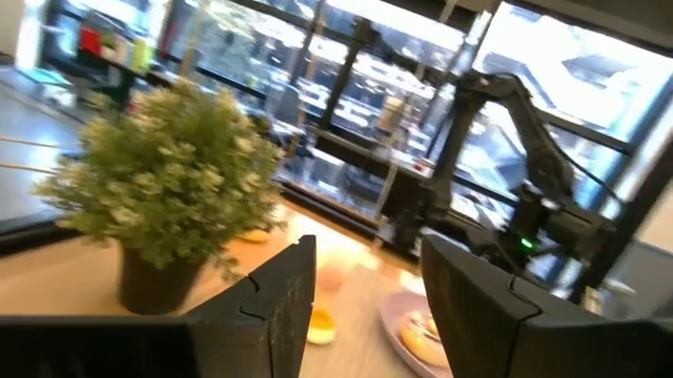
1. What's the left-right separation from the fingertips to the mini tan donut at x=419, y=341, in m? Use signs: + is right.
+0.094
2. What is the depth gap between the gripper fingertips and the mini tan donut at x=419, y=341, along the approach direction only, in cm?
25.9
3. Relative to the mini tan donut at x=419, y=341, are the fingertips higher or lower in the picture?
higher
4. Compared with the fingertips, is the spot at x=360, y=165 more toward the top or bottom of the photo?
top
